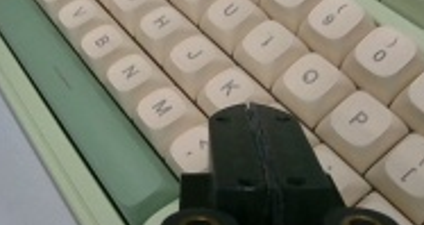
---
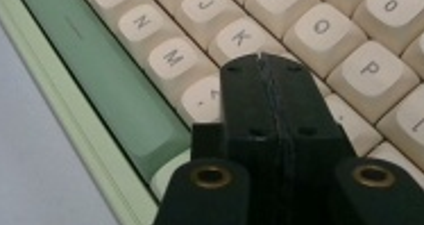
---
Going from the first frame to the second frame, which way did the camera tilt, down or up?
down
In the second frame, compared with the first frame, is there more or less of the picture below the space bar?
more
